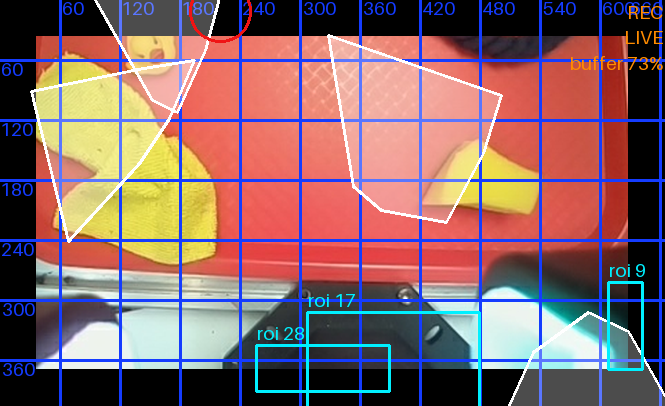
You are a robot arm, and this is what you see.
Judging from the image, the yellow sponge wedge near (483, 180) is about 0.059m long.
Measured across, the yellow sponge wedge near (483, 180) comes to 0.038m.
